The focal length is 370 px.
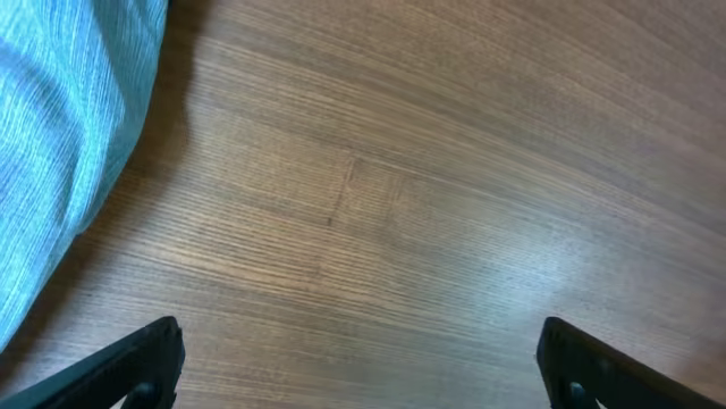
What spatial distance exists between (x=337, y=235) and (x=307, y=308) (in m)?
0.051

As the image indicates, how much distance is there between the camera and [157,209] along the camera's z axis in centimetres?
21.5

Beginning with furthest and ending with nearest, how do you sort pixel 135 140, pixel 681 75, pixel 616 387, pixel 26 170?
pixel 681 75 → pixel 135 140 → pixel 26 170 → pixel 616 387

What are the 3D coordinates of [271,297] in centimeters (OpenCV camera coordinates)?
(-5.9, 5.8, 23.5)

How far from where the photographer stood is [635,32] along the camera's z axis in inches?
12.05

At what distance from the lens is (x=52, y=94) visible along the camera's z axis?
16.1 cm

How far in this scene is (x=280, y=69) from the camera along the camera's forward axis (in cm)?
23.1

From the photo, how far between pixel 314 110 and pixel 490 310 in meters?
0.195

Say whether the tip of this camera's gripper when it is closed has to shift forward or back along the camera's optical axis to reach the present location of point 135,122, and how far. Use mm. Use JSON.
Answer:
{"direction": "forward", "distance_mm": 82}

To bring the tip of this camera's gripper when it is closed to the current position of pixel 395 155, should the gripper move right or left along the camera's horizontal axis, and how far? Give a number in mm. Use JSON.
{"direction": "right", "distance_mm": 22}

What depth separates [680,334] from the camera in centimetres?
33.7

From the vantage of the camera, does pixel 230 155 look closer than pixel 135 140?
No

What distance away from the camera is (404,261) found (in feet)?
0.850

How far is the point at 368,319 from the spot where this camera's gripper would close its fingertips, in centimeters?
16.5

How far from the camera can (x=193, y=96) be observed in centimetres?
21.8

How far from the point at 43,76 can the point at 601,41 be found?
0.369 metres

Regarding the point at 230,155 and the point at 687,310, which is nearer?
the point at 230,155

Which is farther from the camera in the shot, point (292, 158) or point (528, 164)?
point (528, 164)

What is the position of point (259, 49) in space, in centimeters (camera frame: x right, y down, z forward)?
(-6.5, -9.6, 22.7)

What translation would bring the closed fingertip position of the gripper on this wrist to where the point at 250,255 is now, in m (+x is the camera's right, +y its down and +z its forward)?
(-0.070, -0.003, 0.135)

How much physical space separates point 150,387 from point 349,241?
6.73 inches

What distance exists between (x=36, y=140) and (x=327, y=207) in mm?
148

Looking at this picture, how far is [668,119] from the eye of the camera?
1.052ft

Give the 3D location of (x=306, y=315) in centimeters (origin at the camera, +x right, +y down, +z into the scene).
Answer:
(-3.8, 7.2, 24.2)

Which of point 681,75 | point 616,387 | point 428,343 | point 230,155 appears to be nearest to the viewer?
point 616,387

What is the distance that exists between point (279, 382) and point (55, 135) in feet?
0.605

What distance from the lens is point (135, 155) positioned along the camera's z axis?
0.211 metres
